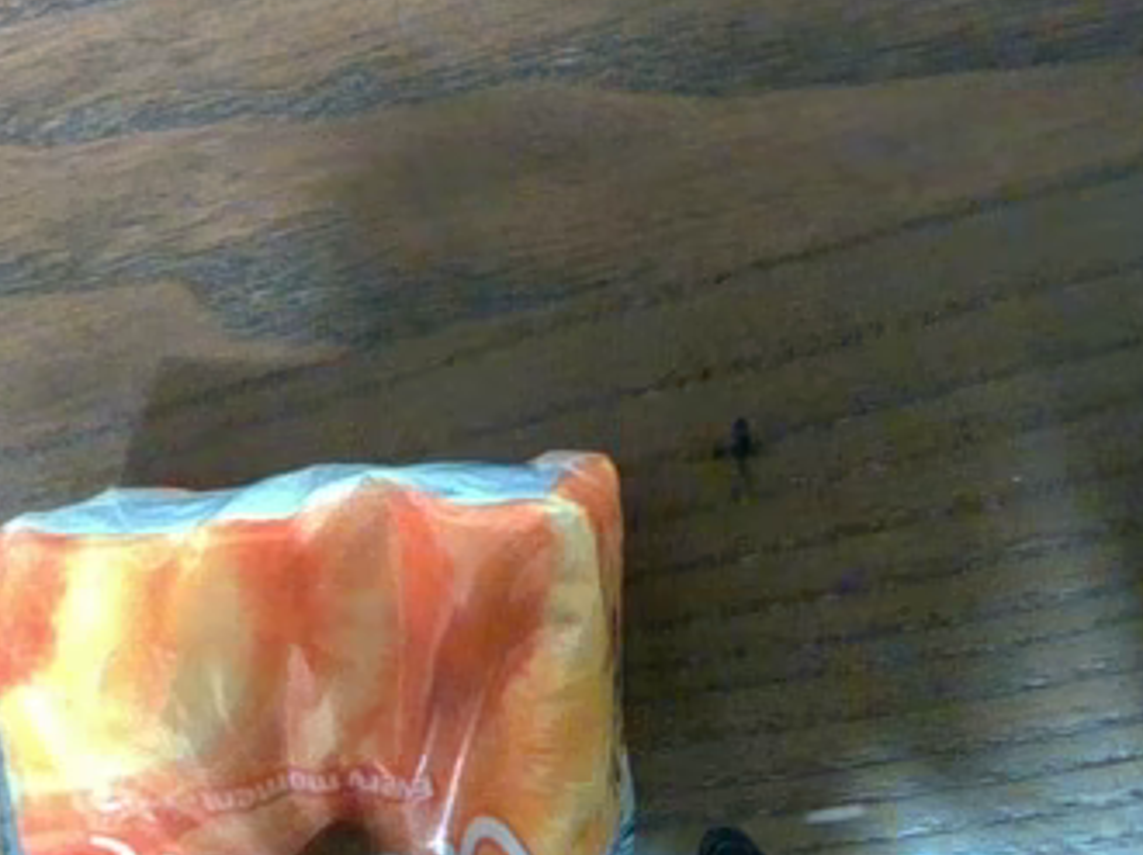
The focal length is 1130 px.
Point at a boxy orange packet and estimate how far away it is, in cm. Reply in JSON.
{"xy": [306, 649], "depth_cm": 8.4}
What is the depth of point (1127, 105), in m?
0.093
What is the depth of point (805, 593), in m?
0.103
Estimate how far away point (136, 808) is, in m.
0.088
